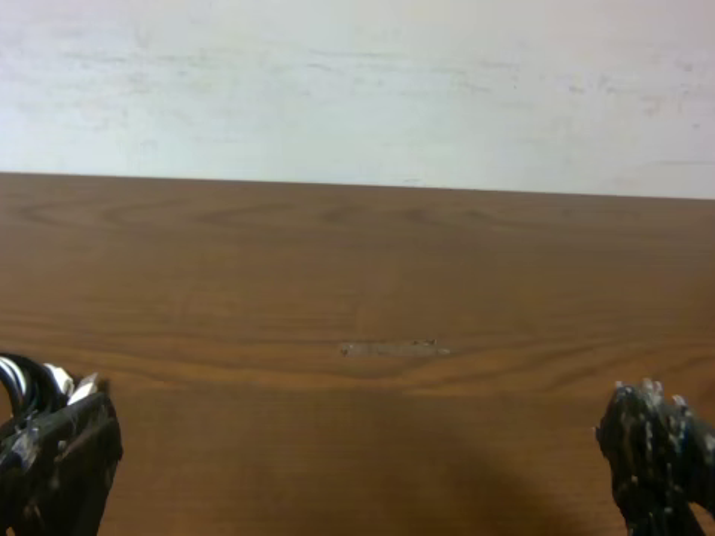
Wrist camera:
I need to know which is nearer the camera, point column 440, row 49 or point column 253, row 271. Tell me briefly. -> Point column 253, row 271, it seems.
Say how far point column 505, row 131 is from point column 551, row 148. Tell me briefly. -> Straight line: 6.4 cm.
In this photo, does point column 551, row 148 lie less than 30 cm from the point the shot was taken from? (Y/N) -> N
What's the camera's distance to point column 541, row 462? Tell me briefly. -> Close to 28.5 cm.
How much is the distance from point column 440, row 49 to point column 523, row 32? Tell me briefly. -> Just about 9.2 cm.
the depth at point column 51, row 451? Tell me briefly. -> I'd say 7.3 cm.
